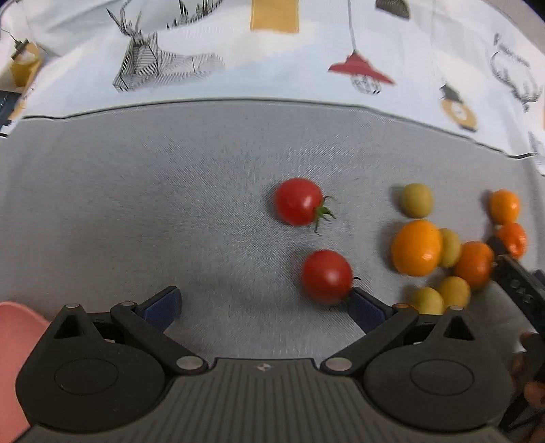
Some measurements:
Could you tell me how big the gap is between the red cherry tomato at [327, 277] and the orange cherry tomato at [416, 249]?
3.6cm
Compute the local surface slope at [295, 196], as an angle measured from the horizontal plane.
27 degrees
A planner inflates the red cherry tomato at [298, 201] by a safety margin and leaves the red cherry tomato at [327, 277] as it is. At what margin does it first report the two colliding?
1.8cm
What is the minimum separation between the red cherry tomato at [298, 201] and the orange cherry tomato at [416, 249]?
4.5cm
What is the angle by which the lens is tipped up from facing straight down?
21 degrees
